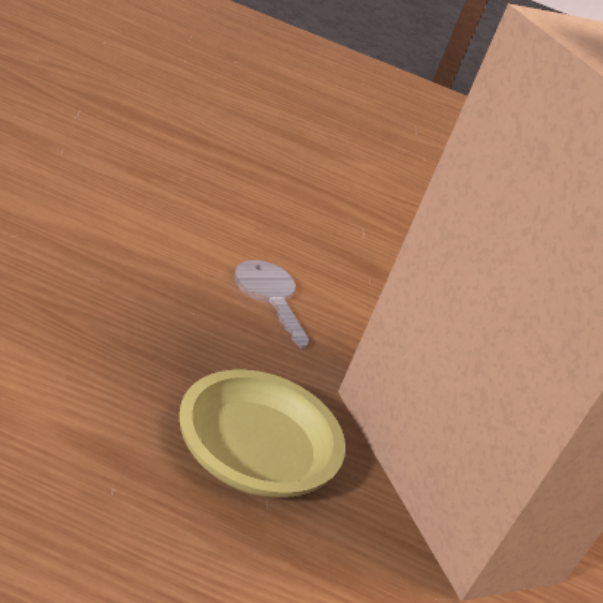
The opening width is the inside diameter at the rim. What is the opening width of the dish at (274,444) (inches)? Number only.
1.9
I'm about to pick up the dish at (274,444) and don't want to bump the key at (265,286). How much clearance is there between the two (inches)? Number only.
1.3
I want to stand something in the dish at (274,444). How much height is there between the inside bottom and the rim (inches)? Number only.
0.3
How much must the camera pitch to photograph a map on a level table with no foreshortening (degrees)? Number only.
57
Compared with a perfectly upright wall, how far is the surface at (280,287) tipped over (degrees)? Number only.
90
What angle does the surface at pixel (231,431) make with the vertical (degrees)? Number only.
90
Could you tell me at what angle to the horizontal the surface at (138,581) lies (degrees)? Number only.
0
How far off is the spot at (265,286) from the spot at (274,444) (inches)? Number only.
3.6
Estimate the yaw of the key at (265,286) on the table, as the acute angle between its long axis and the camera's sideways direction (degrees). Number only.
50
